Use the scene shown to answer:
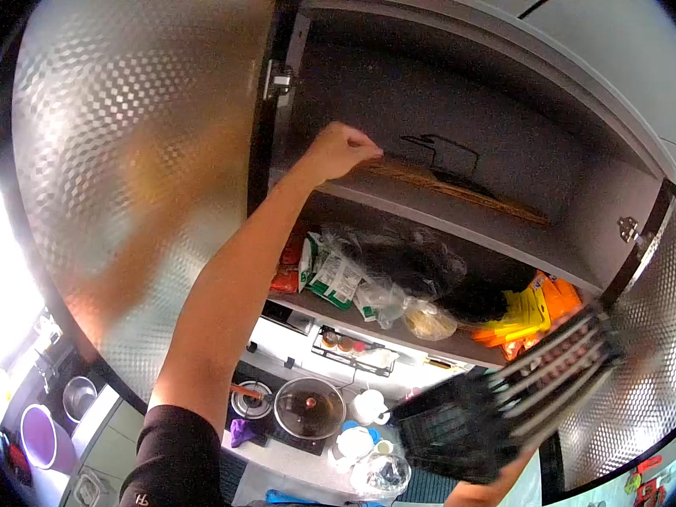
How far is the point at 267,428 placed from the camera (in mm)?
1011

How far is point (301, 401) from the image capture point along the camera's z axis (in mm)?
1153

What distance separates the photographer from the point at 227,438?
36.99 inches

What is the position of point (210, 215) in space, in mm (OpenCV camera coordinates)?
(-250, -74, 465)

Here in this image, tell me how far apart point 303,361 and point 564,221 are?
4.372ft

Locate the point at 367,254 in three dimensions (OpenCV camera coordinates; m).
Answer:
(0.068, 0.003, 0.606)

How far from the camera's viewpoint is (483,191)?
1.608 ft

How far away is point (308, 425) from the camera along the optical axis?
3.409 feet

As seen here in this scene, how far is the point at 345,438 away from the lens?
855mm

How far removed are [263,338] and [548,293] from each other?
4.565ft

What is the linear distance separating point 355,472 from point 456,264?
96.4 centimetres

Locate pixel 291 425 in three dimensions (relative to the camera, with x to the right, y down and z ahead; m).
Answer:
(-0.232, 0.815, 1.030)

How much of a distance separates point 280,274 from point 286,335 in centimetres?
101.7

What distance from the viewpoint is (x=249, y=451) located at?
936mm

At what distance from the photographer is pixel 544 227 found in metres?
0.48

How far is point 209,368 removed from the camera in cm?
21.3
